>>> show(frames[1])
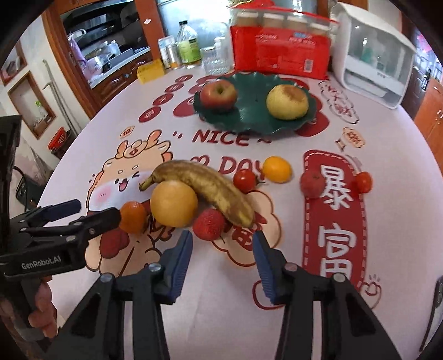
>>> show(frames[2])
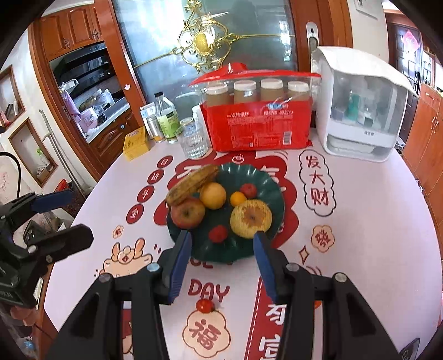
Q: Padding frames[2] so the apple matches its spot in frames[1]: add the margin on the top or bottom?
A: bottom
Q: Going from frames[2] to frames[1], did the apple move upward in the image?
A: yes
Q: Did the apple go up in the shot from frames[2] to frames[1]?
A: yes
